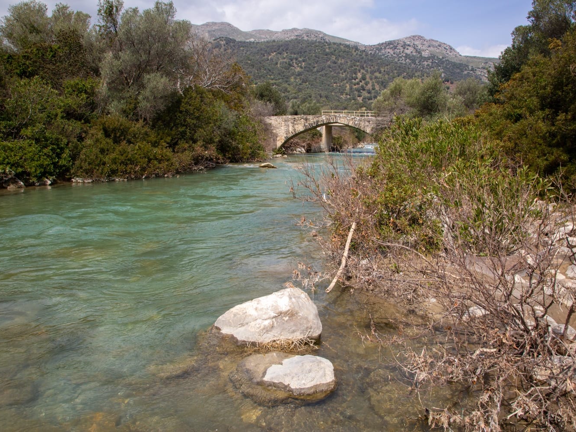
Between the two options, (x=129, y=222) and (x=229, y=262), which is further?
(x=129, y=222)

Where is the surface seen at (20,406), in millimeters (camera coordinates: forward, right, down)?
(4243, -2725, 1944)

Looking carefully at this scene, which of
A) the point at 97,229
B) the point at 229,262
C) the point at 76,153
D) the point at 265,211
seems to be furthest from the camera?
the point at 76,153

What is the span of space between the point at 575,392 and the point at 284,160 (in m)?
31.7

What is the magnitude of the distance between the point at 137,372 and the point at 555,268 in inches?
181

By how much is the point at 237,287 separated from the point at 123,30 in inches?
924

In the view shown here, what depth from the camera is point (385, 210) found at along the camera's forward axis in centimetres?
752

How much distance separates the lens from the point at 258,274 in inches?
311

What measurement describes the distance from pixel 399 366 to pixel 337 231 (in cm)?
347

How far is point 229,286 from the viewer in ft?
24.1

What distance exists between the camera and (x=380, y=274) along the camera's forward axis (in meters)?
6.19

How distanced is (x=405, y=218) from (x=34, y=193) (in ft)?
52.9

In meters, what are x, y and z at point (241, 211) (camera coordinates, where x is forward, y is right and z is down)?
(14.08, -1.59, -0.17)

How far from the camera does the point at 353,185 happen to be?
8.29 meters

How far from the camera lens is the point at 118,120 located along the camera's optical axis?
2284 cm

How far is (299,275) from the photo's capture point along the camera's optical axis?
740cm

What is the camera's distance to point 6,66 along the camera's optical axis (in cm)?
2204

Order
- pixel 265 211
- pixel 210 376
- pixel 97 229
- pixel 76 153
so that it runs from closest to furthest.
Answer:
pixel 210 376 → pixel 97 229 → pixel 265 211 → pixel 76 153

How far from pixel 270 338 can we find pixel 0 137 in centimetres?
1906

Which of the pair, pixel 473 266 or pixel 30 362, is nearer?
pixel 473 266

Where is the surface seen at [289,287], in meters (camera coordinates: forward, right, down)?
(6.55, 0.03, 1.13)

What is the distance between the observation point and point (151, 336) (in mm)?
5654

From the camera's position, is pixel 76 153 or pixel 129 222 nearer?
pixel 129 222
